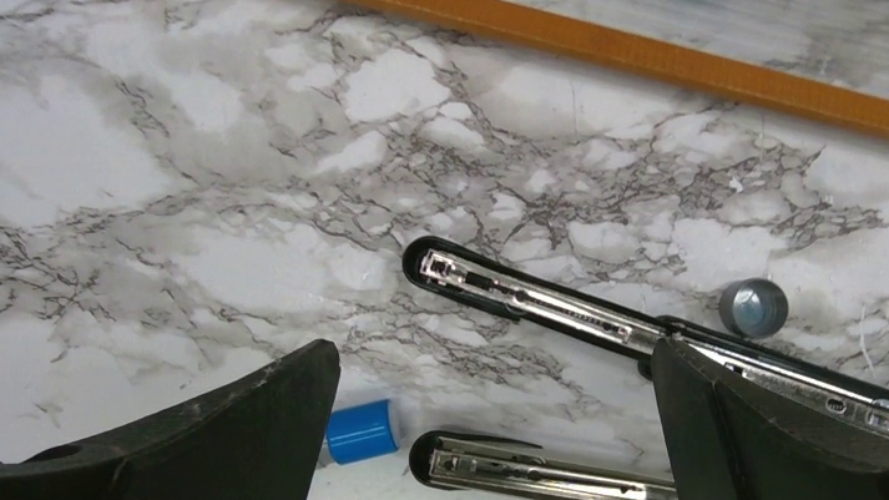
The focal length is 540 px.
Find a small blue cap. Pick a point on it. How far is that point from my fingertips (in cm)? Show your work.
Where the fingertips would meet: at (497, 351), depth ≈ 14.9 cm
Small blue cap: at (362, 439), depth ≈ 26.3 cm
Forward = object depth − fingertip depth = 26.3 − 14.9 = 11.4 cm
Right of the fingertips ≈ -7.2 cm
Down from the fingertips ≈ 5.8 cm
Distance = √(forward² + right² + down²) = √(11.4² + (-7.2)² + 5.8²) = 14.7 cm
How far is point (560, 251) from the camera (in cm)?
30.0
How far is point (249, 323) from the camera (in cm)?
28.9
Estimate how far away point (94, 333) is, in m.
0.28
